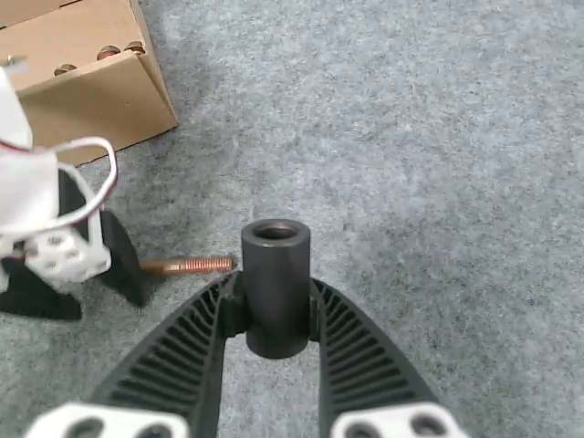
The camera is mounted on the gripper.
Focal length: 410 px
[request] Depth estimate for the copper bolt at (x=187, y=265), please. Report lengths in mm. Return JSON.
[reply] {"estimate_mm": 239}
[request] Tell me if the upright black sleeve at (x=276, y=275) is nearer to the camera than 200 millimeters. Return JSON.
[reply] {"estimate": true}
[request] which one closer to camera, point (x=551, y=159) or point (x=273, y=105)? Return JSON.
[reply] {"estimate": "point (x=551, y=159)"}
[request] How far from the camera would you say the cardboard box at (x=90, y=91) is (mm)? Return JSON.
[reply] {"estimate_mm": 245}
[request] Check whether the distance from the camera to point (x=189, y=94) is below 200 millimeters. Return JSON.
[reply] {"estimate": false}
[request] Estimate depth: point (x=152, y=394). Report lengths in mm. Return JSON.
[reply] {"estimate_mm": 83}
